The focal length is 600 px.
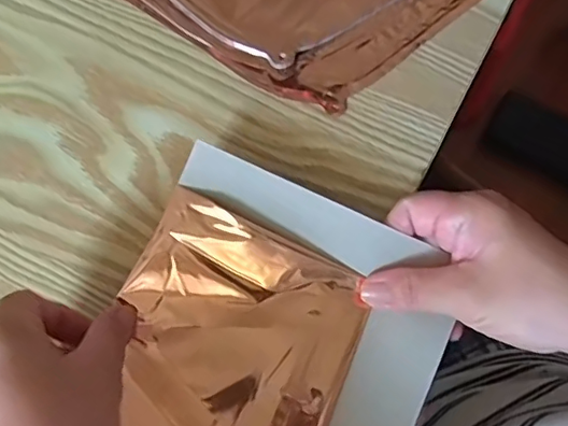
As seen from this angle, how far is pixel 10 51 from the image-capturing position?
14.59 inches

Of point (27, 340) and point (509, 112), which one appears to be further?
point (509, 112)

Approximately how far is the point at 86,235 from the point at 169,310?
0.07 meters

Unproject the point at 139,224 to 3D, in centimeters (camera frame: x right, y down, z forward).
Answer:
(-8.2, 0.6, 33.8)

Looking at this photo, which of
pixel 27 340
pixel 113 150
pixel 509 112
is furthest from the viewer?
pixel 509 112

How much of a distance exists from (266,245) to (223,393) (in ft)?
0.26

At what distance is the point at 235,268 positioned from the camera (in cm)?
31.9

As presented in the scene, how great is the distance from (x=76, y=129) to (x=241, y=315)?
0.489 ft

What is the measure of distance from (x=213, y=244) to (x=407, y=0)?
205 millimetres

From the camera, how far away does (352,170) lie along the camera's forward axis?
0.35 m

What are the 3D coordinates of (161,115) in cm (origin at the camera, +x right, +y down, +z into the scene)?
(-7.3, -5.8, 36.0)

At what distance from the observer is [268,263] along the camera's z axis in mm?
321

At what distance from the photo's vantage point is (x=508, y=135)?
0.71m

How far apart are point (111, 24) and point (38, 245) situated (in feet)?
0.49

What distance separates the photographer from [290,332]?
31.8 centimetres

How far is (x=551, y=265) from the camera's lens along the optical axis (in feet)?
0.94

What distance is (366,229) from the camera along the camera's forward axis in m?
0.32

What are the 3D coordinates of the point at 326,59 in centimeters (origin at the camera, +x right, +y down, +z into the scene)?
(2.6, -9.4, 37.4)

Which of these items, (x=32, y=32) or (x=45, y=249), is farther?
(x=32, y=32)

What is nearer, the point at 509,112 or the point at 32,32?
the point at 32,32

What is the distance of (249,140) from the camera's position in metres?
0.36

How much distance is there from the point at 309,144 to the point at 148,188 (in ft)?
0.32

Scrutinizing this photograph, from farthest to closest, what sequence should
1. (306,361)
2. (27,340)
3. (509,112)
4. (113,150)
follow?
(509,112)
(113,150)
(306,361)
(27,340)
